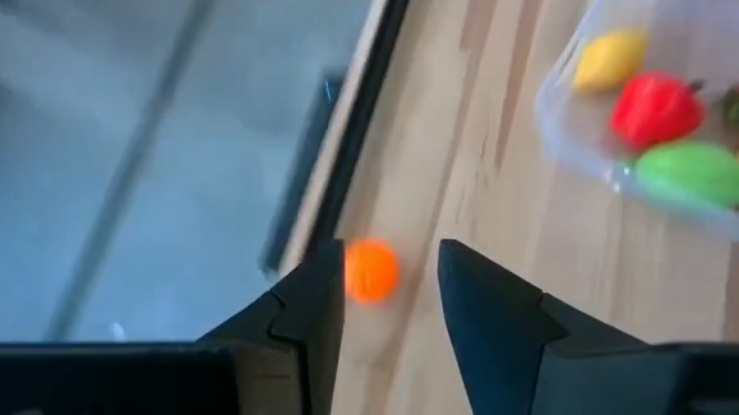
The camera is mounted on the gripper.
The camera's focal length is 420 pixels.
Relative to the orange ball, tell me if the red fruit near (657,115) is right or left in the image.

right

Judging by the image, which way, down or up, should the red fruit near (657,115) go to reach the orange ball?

down

